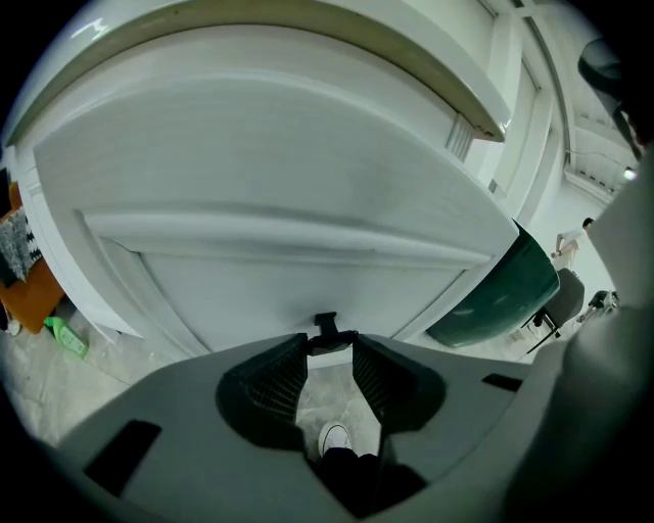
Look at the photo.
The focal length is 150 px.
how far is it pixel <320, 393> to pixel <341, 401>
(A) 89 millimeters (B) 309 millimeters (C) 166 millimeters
(A) 89 millimeters
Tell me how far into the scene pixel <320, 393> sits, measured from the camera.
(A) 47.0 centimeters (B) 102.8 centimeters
(A) 47.0 centimeters
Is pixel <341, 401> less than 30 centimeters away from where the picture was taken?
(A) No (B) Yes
(A) No
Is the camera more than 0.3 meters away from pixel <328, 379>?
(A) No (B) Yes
(B) Yes
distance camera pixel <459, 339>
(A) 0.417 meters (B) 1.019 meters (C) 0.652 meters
(C) 0.652 meters
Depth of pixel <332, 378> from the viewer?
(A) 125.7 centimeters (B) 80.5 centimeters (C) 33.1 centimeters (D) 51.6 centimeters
(D) 51.6 centimeters
